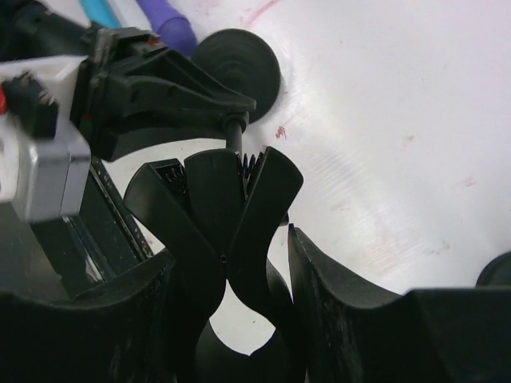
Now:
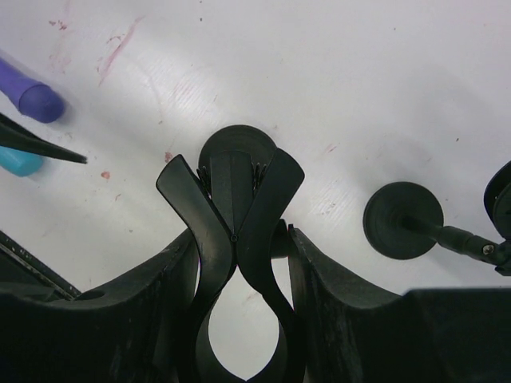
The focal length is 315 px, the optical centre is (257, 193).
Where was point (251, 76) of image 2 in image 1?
[404, 73]
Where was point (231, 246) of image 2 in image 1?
moved
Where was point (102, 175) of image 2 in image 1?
hidden
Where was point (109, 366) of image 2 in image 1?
on the gripper
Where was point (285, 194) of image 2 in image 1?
moved
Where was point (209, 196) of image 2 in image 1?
moved
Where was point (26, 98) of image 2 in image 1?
[167, 27]
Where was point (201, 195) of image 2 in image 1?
moved
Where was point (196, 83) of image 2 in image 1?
[339, 62]
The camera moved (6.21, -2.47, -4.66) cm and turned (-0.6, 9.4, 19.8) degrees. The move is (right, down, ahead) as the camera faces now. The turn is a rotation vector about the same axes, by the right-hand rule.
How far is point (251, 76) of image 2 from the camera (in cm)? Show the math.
Match in image 1: (404, 73)
Lens distortion: small
Without the rotation = (404, 73) rotated by (0.6, -9.4, -19.8) degrees = (300, 43)
Parallax in x = 300 − 251 = 49 px
Pixels from centre = 300 − 257 = 43 px
Depth = (focal length × move right − pixels from centre × move ahead) / parallax = (315 × 6.21 − 43 × (-4.66)) / 49 = (1956.15 − (-200.38)) / 49 = 2156.53 / 49 = 44.0 cm
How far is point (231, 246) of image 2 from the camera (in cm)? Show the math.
Match in image 1: it moved, so can't triangulate
Estimated depth ≈ 11.8 cm
